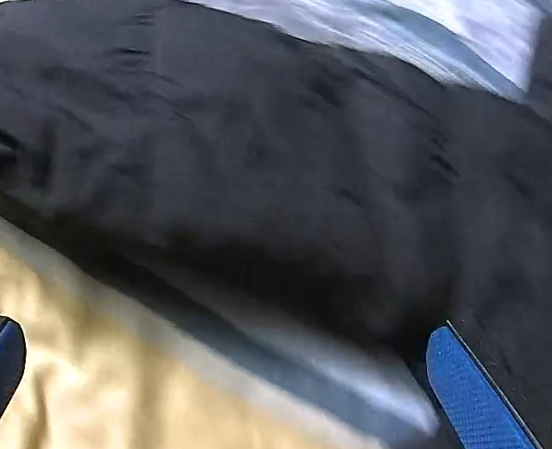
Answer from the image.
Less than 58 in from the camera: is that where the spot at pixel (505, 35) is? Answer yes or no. Yes
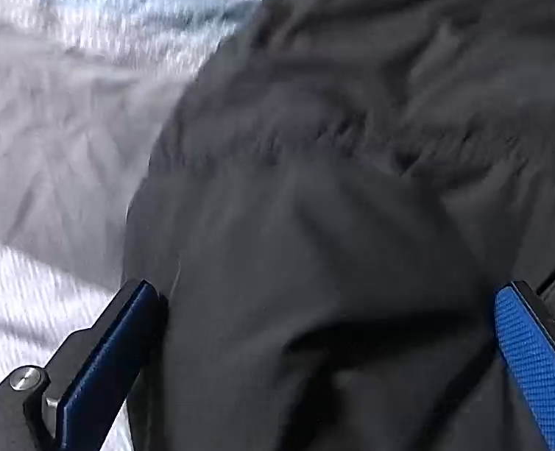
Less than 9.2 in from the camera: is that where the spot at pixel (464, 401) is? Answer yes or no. Yes
